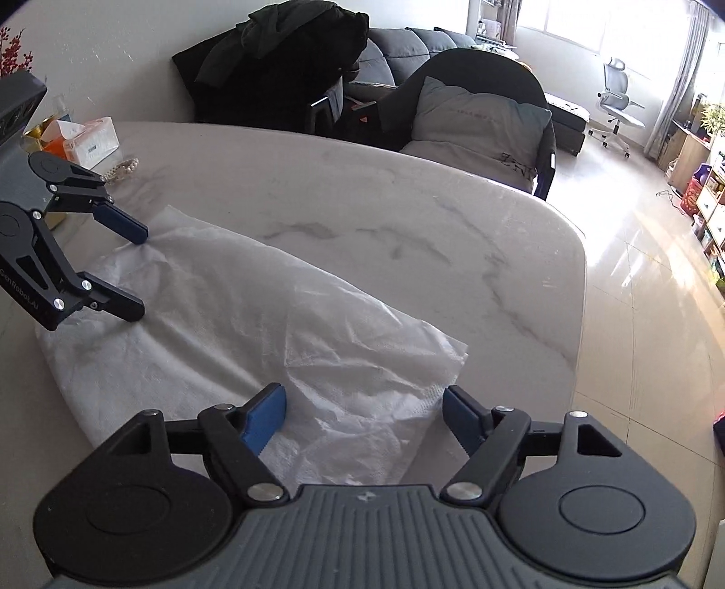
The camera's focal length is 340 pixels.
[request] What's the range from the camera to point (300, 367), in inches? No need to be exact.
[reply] 7 inches.
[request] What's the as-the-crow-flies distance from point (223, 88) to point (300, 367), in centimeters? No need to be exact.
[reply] 111 centimeters.
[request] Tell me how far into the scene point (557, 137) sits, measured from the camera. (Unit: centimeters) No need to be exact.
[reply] 234 centimeters.
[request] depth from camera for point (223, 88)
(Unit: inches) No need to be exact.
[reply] 34 inches.
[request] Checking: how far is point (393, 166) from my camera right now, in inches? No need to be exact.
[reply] 13 inches.
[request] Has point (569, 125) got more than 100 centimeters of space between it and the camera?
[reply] Yes.
